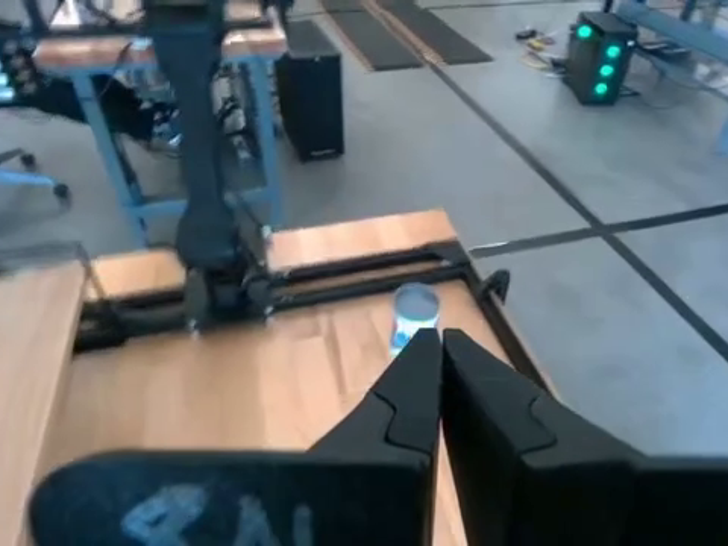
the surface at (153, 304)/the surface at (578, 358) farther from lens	surface at (578, 358)
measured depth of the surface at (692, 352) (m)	1.76
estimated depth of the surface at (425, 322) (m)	0.63
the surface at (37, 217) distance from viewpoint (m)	2.34
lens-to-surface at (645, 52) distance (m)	3.40
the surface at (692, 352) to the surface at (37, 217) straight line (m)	2.84
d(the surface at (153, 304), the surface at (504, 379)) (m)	0.75
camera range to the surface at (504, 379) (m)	0.08
